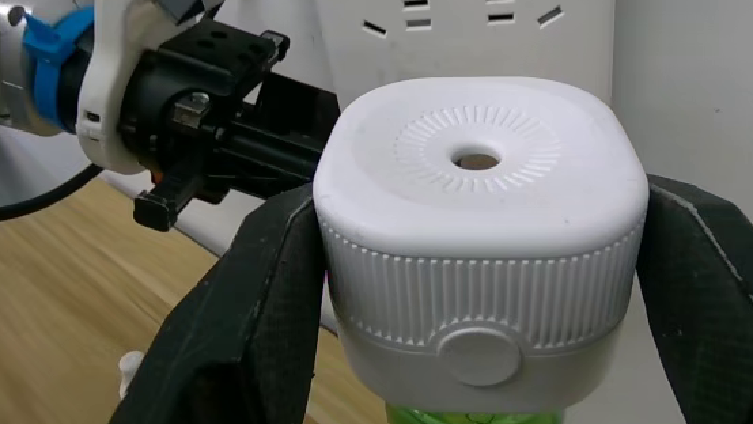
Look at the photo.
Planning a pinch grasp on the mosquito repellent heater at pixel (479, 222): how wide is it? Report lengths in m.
To grasp the mosquito repellent heater at pixel (479, 222), the gripper must open about 0.050 m.

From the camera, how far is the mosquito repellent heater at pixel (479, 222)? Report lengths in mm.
The depth of the mosquito repellent heater at pixel (479, 222) is 77 mm.

